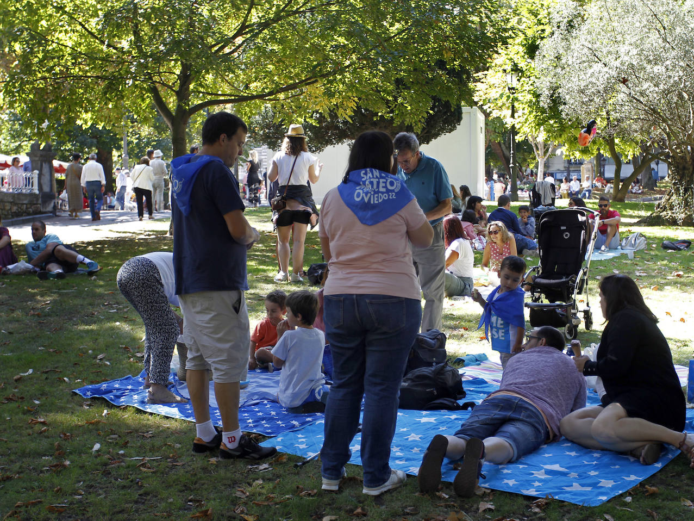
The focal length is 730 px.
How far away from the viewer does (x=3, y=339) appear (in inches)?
305

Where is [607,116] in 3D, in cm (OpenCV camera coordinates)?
(809, -447, 2257)

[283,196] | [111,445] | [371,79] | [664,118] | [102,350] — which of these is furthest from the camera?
[664,118]

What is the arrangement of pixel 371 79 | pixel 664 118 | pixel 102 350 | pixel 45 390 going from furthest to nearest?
1. pixel 664 118
2. pixel 371 79
3. pixel 102 350
4. pixel 45 390

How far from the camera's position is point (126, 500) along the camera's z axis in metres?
3.95

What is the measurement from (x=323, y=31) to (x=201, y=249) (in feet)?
35.3

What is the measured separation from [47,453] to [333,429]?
80.0 inches

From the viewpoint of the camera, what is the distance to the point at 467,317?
350 inches

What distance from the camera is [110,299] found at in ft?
32.2

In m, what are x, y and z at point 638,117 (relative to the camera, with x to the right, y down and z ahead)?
(8.11, -3.99, 20.23)

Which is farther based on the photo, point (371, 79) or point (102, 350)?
point (371, 79)

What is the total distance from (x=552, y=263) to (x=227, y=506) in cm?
531

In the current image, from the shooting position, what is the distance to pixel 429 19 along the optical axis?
46.4 feet

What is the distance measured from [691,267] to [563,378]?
9.08 metres

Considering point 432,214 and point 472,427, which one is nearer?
point 472,427

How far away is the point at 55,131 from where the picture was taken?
581 inches

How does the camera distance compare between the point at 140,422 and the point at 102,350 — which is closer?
the point at 140,422

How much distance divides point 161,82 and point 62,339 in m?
7.53

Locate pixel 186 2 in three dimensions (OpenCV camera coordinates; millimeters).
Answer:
(-2896, -4643, 13041)

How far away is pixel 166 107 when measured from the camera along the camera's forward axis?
15.8 metres

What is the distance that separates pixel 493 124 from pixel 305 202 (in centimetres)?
3466

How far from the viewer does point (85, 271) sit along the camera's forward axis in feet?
39.0

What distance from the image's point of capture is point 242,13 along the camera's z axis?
15.0 meters
